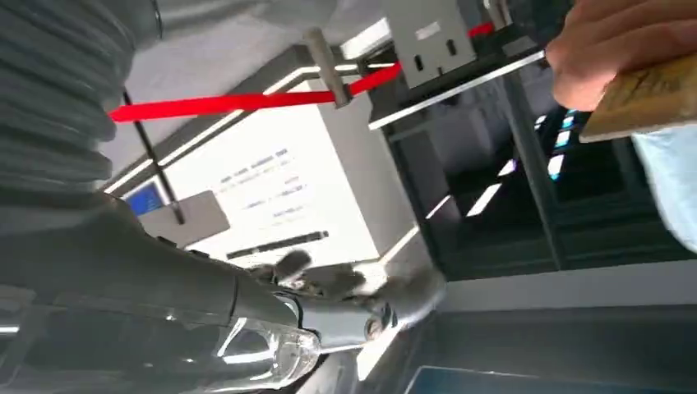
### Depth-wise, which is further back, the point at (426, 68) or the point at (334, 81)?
Of the point at (426, 68) and the point at (334, 81), the one farther from the camera is the point at (334, 81).

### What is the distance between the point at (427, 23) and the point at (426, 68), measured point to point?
Measured in 3D, the distance from the point at (427, 23) to the point at (426, 68) is 13 centimetres.

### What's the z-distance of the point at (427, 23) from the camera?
In this image, the depth of the point at (427, 23) is roughly 103 centimetres.

